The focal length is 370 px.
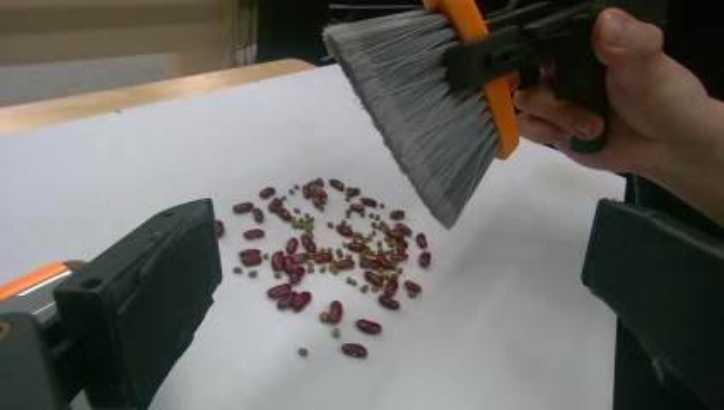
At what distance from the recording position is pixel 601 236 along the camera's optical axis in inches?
3.35

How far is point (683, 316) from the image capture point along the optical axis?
0.07 meters

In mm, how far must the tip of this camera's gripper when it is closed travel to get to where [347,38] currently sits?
97

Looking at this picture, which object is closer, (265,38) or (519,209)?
(519,209)

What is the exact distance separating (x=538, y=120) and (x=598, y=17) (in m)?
0.09

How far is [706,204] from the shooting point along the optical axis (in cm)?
25.6

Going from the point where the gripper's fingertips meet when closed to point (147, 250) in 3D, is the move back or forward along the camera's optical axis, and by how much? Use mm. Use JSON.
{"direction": "back", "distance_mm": 46}

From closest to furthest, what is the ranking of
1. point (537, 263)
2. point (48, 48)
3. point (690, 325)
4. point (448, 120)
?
point (690, 325)
point (448, 120)
point (537, 263)
point (48, 48)

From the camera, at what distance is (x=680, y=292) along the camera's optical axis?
68mm

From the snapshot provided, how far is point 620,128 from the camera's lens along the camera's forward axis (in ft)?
0.80

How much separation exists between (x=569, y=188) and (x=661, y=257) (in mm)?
425

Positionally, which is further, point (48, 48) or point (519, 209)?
point (48, 48)

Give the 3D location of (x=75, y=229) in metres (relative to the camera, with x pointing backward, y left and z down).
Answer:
(-0.253, 0.197, 0.017)

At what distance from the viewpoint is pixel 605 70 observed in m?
0.21

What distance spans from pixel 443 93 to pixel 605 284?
13.4 centimetres

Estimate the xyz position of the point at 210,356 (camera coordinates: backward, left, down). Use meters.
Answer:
(-0.201, 0.082, 0.082)

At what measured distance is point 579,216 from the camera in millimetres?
399

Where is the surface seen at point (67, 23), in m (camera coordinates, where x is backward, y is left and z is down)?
(-1.217, 0.975, -0.603)

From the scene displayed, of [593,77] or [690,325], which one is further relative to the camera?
[593,77]

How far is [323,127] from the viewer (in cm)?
45.7

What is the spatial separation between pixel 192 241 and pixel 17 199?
0.941 ft

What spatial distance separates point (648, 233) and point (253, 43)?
6.220 ft

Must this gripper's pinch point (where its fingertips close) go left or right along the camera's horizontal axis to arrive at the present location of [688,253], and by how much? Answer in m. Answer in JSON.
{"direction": "right", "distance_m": 0.049}

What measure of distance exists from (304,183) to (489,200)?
0.632 ft

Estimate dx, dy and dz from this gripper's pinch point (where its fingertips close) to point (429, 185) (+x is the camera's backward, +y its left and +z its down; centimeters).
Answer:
(-9.2, -2.7, -1.3)

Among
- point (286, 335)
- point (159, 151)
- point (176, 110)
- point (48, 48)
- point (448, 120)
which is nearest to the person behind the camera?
point (448, 120)

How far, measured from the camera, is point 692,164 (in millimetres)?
239
